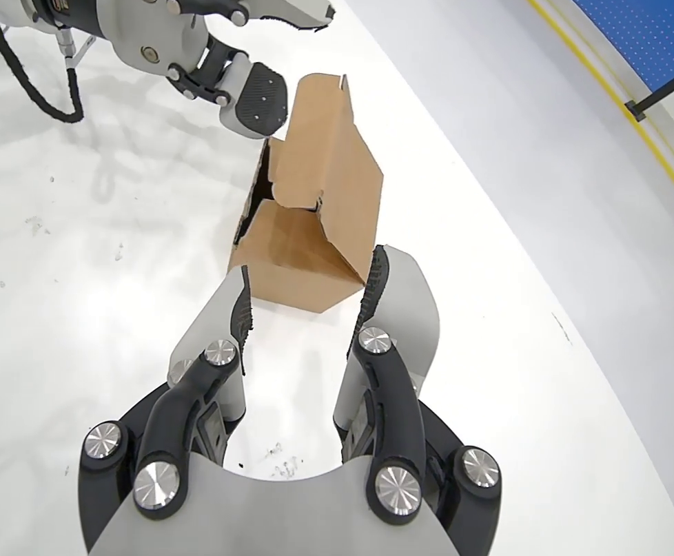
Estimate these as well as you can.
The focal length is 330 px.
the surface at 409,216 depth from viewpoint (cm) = 33.0
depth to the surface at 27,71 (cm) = 23.9
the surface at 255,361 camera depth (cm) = 24.2
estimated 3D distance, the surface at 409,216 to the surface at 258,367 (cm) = 19.8
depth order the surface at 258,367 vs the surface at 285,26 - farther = surface at 285,26
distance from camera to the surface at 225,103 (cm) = 22.2
